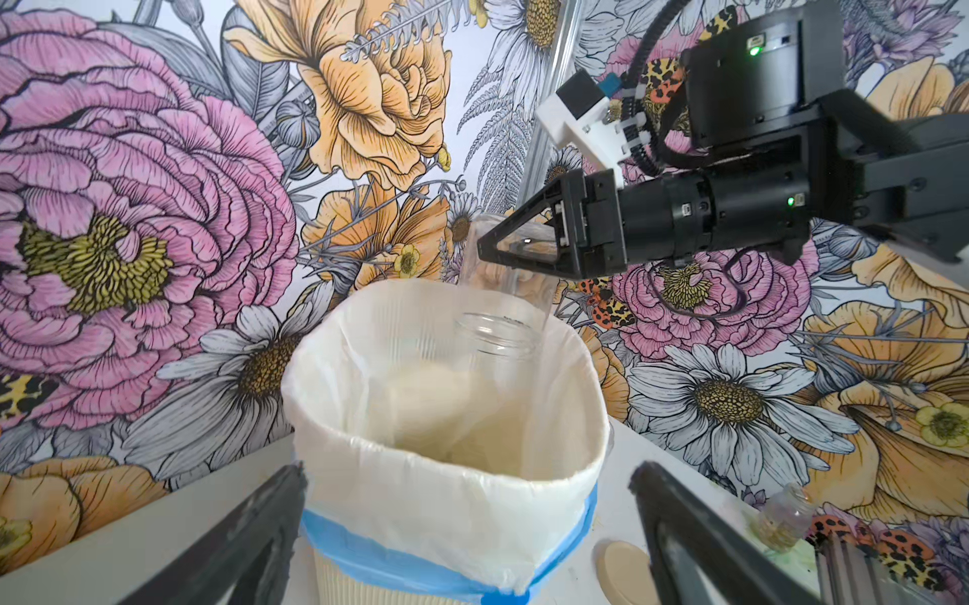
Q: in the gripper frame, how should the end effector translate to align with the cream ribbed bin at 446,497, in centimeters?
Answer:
Left: 1.6 cm and down: 10.1 cm.
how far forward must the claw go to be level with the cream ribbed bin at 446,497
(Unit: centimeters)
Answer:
Around 6.4 cm.
